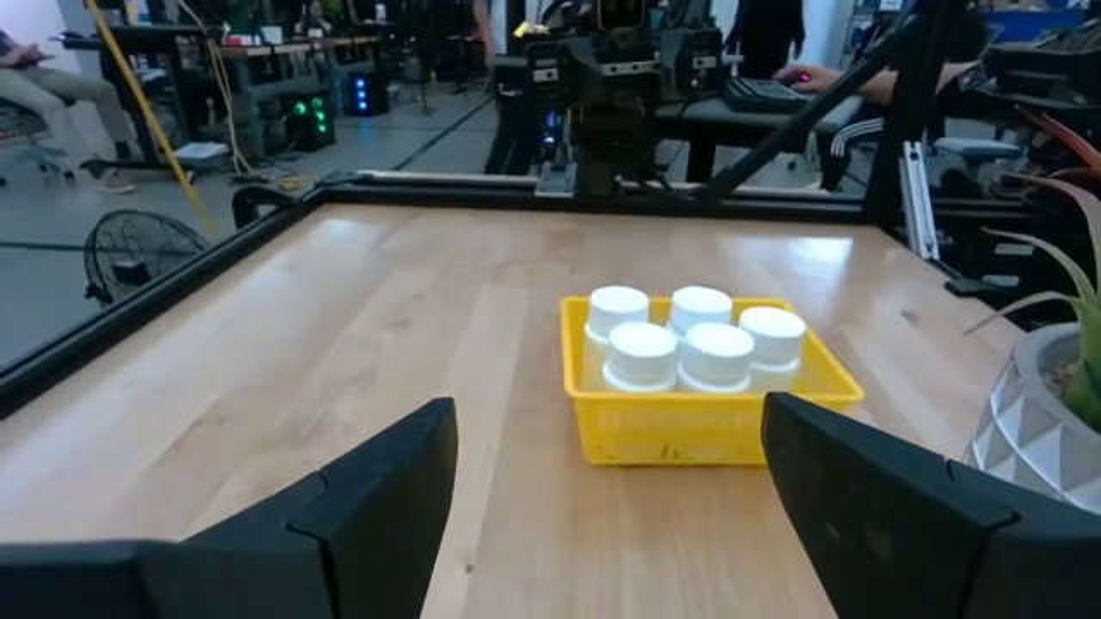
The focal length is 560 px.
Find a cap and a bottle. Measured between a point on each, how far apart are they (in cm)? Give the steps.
Cap: at (616, 303), depth: about 33.4 cm
Bottle: at (640, 367), depth: about 29.0 cm
Gap across the image: about 3.5 cm
Depth gap = 33.4 - 29.0 = 4.4 cm
Distance = sqrt(gap across the image^2 + depth gap^2) = sqrt(3.5^2 + 4.4^2) = 5.6 cm
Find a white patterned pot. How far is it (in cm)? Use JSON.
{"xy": [1034, 446], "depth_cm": 16.5}
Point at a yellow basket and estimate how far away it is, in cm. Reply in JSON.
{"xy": [666, 429], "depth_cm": 29.9}
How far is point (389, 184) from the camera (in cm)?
76.7
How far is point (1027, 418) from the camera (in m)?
0.169
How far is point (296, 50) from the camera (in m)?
3.822
